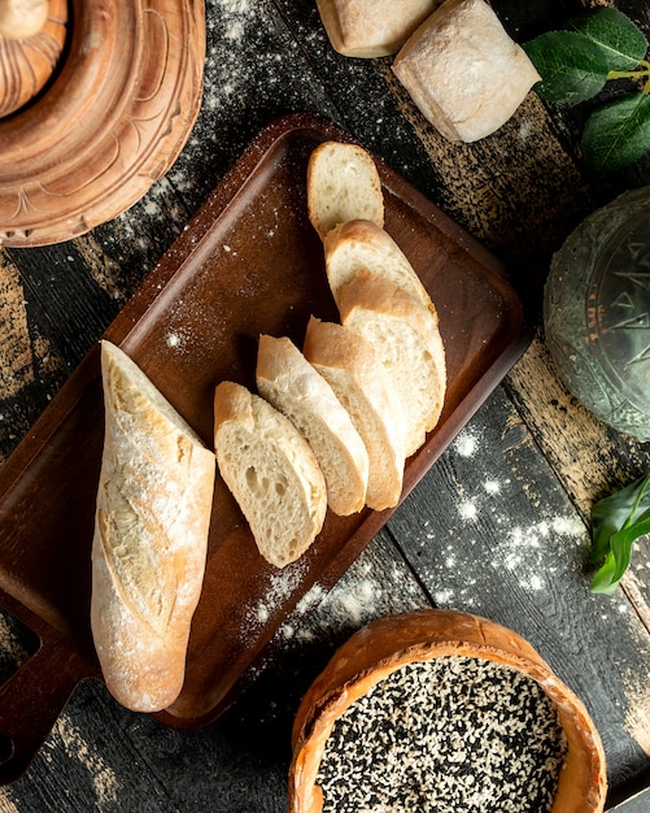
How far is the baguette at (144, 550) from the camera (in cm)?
81.9
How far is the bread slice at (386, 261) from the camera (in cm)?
83.8
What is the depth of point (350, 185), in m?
0.846
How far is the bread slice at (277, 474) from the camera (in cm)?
83.9
